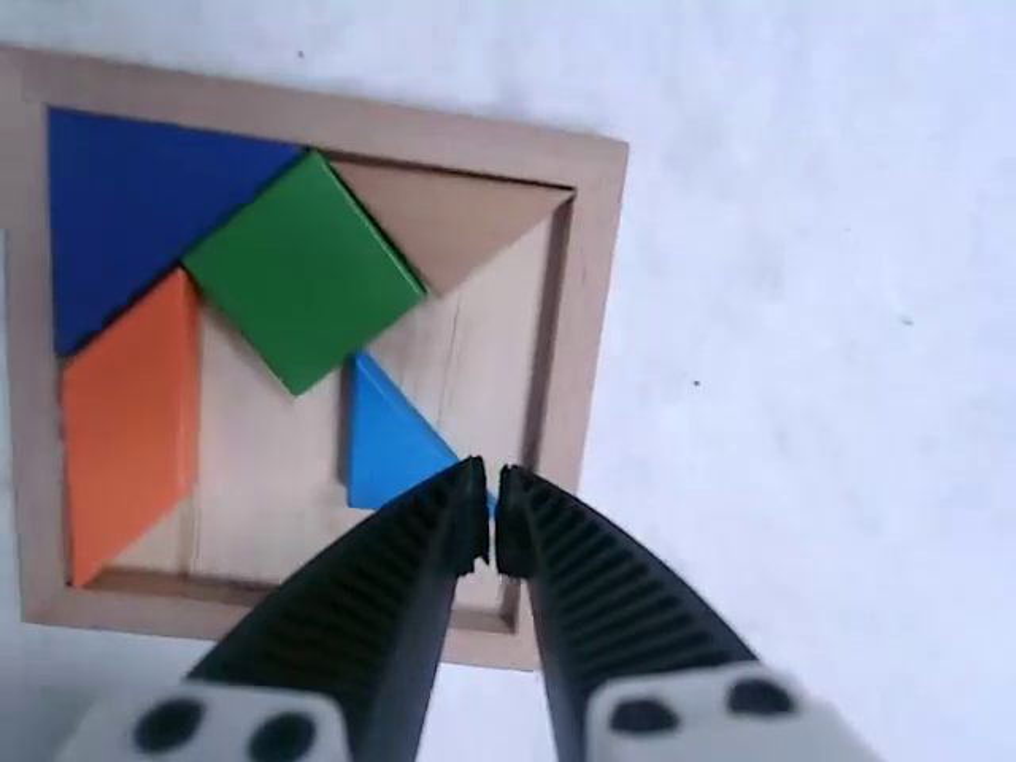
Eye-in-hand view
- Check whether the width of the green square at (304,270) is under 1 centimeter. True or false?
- False.
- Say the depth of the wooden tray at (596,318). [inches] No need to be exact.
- Approximately 6 inches.
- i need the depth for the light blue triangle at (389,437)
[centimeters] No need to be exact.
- Approximately 16 centimeters.
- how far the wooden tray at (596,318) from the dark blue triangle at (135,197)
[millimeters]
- Approximately 95 millimeters.
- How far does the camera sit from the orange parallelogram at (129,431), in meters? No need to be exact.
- Approximately 0.15 meters.
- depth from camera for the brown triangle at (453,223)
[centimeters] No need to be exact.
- Approximately 14 centimeters.
